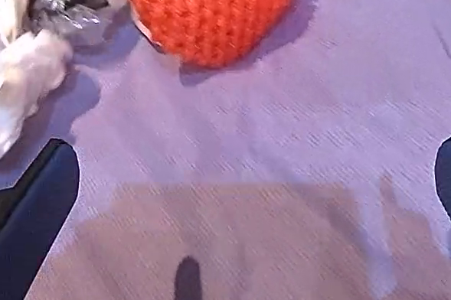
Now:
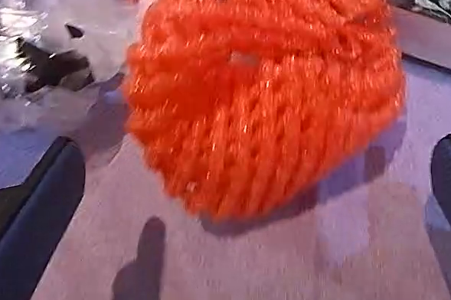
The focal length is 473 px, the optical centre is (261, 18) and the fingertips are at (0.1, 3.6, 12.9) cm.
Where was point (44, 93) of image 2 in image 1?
[76, 11]
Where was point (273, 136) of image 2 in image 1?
out of view
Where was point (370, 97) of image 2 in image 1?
out of view
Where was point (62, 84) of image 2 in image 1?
[88, 4]
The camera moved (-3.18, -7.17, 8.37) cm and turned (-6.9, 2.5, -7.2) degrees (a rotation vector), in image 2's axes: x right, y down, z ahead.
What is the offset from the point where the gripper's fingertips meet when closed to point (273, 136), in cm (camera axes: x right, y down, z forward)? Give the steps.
Match in image 1: out of view, so can't triangulate
Estimated depth ≈ 12.2 cm
Right of the camera = (x − centre x) × depth / focal length = (273 − 261) × 12.2 / 473 = 0.3 cm
Down from the camera = (y − centre y) × depth / focal length = (136 − 18) × 12.2 / 473 = 3.0 cm
Offset = (right, down, depth) − fingertips = (0.3, 3.0, 12.2) − (0.1, 3.6, 12.9) = (0.2, -0.6, -0.7) cm
Between the fingers? yes
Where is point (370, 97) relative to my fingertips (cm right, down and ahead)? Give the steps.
Match in image 1: out of view, so can't triangulate
Estimated depth ≈ 13.5 cm
Right of the camera = (x − centre x) × depth / focal length = (370 − 261) × 13.5 / 473 = 3.1 cm
Down from the camera = (y − centre y) × depth / focal length = (97 − 18) × 13.5 / 473 = 2.3 cm
Offset = (right, down, depth) − fingertips = (3.1, 2.3, 13.5) − (0.1, 3.6, 12.9) = (3.0, -1.3, 0.6) cm
Between the fingers? maybe
